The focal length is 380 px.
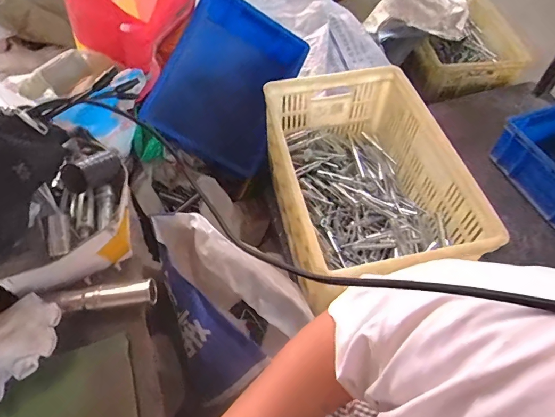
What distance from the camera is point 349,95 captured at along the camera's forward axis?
0.864 metres

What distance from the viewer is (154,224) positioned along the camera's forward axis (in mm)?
667

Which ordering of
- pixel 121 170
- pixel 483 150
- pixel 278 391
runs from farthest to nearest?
pixel 483 150
pixel 121 170
pixel 278 391

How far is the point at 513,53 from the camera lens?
137.0 cm

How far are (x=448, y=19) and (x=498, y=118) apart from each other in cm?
42.1

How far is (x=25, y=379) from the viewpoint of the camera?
366 mm

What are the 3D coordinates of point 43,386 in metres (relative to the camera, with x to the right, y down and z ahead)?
(-0.226, 0.172, 0.369)

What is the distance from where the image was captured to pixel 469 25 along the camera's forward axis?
1.415 meters

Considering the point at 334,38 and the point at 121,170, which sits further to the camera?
the point at 334,38

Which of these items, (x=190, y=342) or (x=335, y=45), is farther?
(x=335, y=45)

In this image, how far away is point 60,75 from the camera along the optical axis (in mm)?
758

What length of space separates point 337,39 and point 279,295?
32.98 inches

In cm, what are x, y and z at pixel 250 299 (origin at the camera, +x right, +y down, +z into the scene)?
(-4.7, 15.7, 65.4)

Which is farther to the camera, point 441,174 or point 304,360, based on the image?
point 441,174

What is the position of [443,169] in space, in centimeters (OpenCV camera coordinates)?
(31.1, -7.3, 71.1)

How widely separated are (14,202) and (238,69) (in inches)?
30.75

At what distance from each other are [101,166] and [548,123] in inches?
40.89

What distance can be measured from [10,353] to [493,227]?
66.9 cm

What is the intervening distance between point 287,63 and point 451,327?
94.9 cm

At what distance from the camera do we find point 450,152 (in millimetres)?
698

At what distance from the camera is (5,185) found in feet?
1.286

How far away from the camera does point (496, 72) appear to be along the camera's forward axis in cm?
121.9

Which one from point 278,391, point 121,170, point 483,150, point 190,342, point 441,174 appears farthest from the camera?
point 483,150
